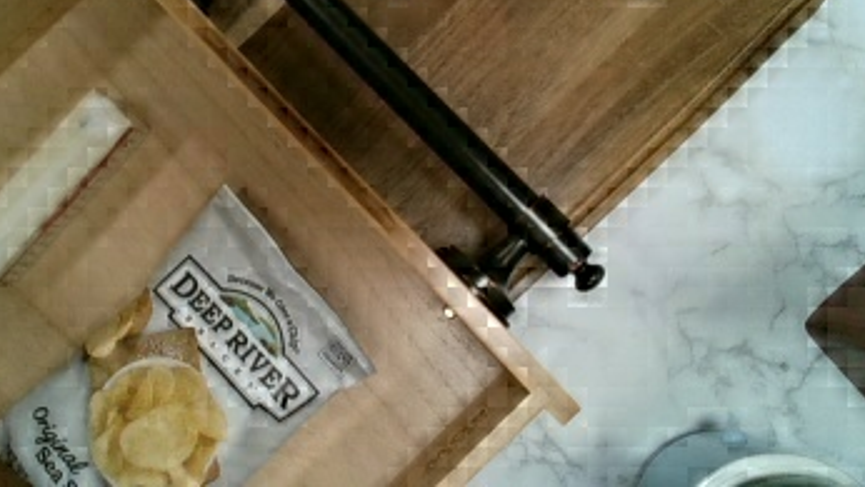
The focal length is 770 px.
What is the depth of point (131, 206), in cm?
44.4
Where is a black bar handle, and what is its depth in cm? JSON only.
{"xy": [396, 96], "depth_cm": 38.8}
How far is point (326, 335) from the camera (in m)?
0.412
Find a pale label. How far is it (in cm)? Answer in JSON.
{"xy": [41, 188], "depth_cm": 41.3}
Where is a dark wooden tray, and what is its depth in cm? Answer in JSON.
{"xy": [601, 48], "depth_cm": 45.1}
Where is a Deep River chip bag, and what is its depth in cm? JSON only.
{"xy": [203, 368], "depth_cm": 39.7}
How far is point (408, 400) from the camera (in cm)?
42.5
